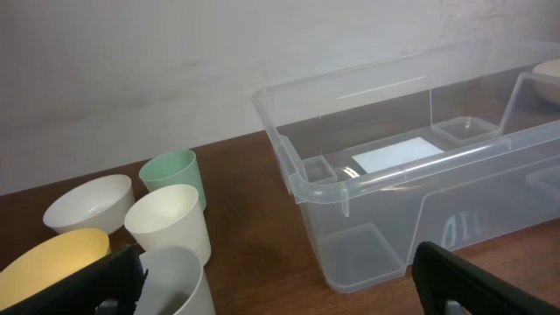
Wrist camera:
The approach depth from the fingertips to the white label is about 13 inches.
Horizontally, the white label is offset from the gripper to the right.
